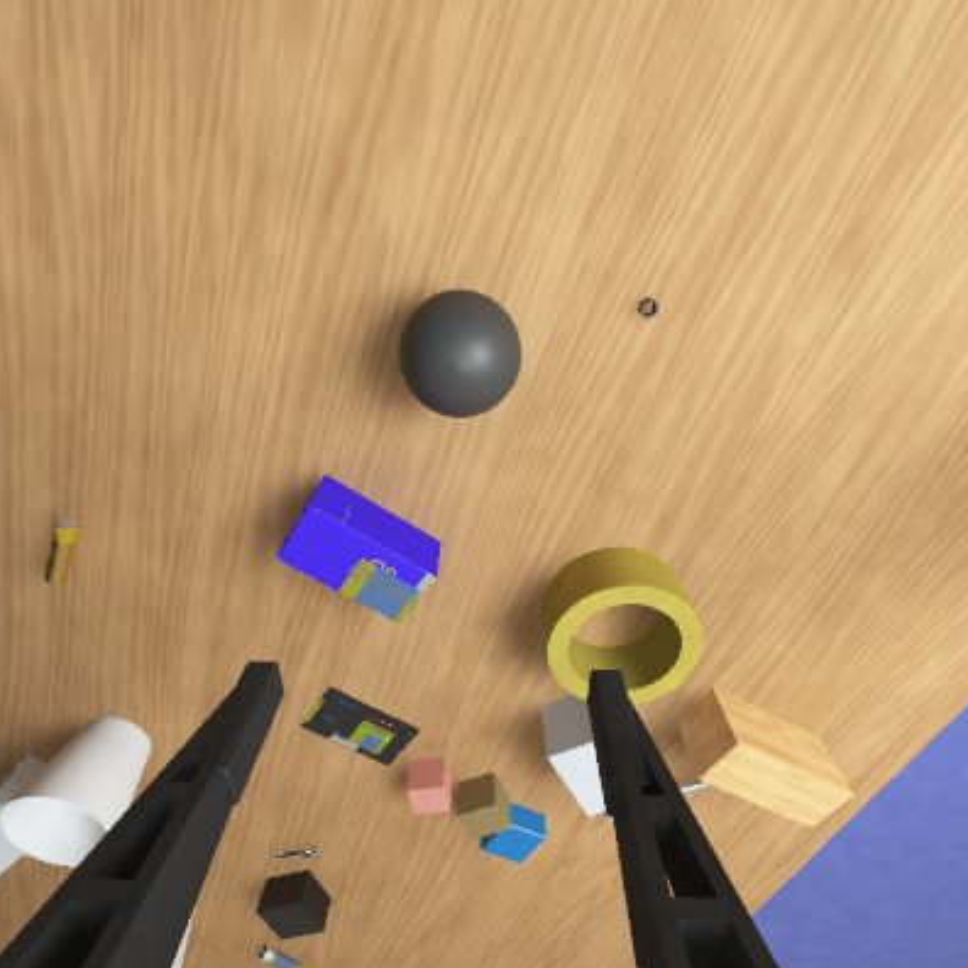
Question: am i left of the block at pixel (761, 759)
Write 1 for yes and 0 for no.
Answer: 1

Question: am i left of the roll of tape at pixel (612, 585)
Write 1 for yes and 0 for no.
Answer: 1

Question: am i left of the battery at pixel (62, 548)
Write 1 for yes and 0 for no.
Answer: 0

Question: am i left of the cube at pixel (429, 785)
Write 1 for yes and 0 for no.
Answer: 0

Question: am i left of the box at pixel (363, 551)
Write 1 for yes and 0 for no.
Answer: 0

